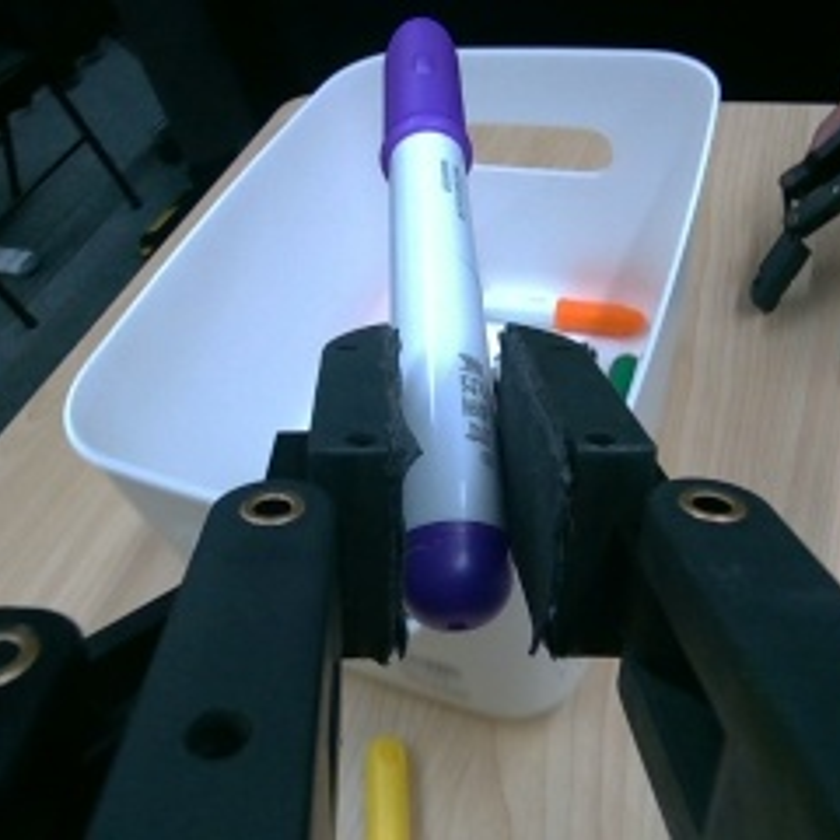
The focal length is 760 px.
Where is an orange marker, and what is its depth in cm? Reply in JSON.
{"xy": [512, 306], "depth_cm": 43.1}
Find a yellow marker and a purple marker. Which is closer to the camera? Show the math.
Yellow marker: at (390, 803), depth ≈ 27.9 cm
Purple marker: at (456, 565), depth ≈ 9.7 cm
Comparison: 9.7 < 27.9
Closer: purple marker
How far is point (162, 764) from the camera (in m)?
0.05
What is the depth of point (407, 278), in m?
0.14
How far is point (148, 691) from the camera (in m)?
0.06
